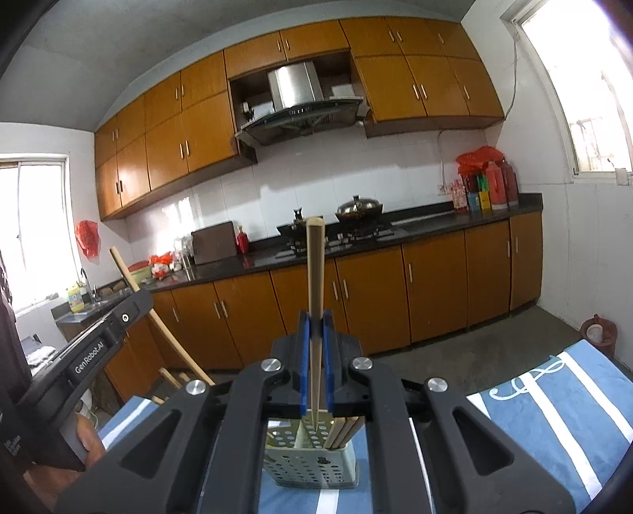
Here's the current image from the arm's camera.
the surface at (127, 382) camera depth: 1.2 meters
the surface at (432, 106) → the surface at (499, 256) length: 1.1 meters
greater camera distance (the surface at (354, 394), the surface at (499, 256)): The surface at (499, 256)
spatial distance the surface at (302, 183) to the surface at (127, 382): 2.0 meters
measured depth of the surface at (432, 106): 1.3 meters
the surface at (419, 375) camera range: 1.2 meters
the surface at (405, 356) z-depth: 1.4 meters
